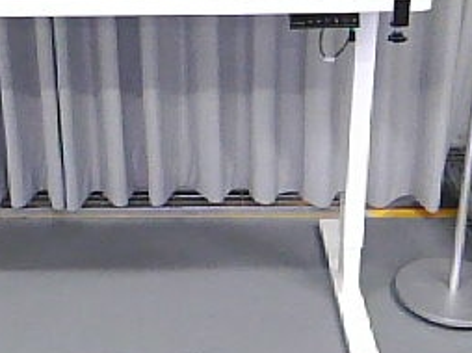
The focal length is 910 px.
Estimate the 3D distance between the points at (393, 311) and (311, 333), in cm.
21.1
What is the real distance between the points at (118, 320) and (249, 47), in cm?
81.0
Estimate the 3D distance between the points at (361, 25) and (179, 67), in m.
0.693
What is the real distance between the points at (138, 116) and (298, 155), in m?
0.465
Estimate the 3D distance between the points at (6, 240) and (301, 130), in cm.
86.6
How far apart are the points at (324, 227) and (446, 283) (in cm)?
42.1
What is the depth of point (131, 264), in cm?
233.4
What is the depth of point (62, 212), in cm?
258.5
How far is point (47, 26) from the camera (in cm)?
238.9
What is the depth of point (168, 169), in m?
2.546
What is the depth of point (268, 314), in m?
2.257
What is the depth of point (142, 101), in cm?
254.6
